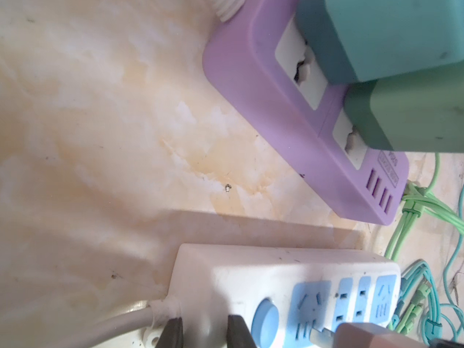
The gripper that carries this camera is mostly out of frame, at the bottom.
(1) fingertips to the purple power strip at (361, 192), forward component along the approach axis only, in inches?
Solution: Something like 2.5 inches.
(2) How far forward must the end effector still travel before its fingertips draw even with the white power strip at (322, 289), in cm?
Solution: 3.5 centimetres from the fingertips.
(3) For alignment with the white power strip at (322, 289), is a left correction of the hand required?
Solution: No
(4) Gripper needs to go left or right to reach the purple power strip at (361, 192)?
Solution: Looks like right.
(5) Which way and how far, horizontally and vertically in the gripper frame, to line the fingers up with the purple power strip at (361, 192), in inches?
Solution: Move the gripper 3.7 inches right and 0.9 inches up.
